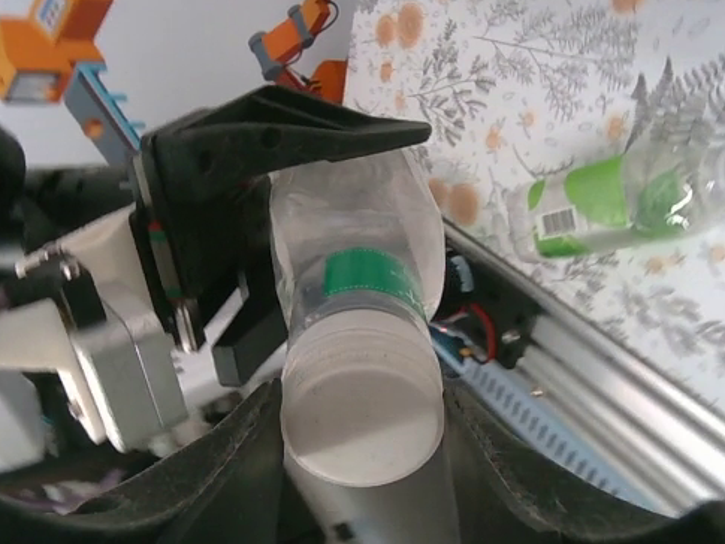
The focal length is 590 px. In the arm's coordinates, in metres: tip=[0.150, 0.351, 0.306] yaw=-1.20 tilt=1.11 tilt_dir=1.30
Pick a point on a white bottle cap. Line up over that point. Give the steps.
White bottle cap: at (361, 414)
Going straight down, the gripper lands at: (365, 394)
Gap right in the image ≈ 0.009 m
Gap up in the image ≈ 0.000 m
Image right, in the arm's axes = (cos(yaw), sin(yaw)) = (cos(-1.20), sin(-1.20)) = (0.362, -0.932)
Image up, in the arm's axes = (-sin(yaw), cos(yaw)) = (0.932, 0.362)
Move = gap right · image right + gap up · image up = 0.009 · (0.362, -0.932) + 0.000 · (0.932, 0.362) = (0.003, -0.008) m
New position = tip + move = (0.150, 0.351) + (0.003, -0.008) = (0.153, 0.343) m
Length of the move = √(0.003² + (-0.008)²) = 0.009 m
Already lined up (within 0.02 m)? 0.009 < 0.02, so yes
